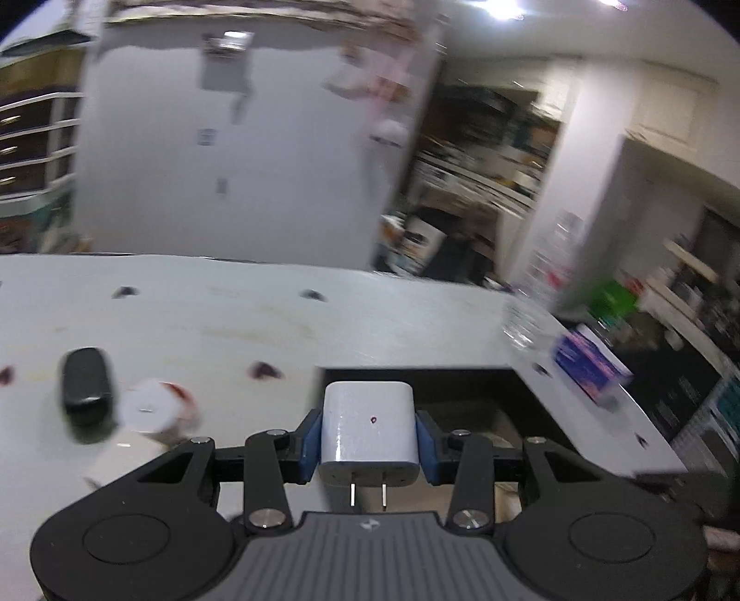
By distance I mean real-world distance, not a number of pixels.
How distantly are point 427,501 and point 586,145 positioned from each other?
77.00 inches

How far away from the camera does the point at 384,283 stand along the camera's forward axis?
56.2 centimetres

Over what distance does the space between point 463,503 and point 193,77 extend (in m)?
1.17

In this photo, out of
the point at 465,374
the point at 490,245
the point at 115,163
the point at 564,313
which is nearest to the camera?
the point at 465,374

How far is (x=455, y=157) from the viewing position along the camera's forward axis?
2649mm

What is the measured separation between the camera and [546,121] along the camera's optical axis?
1.67 m

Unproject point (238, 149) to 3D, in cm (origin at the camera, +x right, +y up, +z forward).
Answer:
(-40.6, 58.6, 90.6)

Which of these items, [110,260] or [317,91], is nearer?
[110,260]

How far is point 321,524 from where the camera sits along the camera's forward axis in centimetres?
5.9

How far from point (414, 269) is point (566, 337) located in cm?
86.0

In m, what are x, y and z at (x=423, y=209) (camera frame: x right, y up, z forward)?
(0.199, 0.469, 1.197)

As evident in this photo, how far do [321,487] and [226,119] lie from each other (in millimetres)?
1057

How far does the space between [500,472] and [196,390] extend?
0.27 m

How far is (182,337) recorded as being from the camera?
0.32 m

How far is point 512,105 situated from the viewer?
7.329ft

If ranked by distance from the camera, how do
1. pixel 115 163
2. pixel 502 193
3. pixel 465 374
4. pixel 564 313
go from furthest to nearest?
pixel 502 193 → pixel 564 313 → pixel 115 163 → pixel 465 374

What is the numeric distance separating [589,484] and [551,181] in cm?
207.5

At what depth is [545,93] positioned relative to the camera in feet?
5.21

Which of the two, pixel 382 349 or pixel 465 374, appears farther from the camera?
pixel 382 349

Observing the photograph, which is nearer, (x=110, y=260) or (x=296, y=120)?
(x=110, y=260)

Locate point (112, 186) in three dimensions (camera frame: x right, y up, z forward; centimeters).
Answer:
(-83.0, 48.9, 80.7)

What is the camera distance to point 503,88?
77.51 inches

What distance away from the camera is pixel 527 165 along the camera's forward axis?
219.5cm
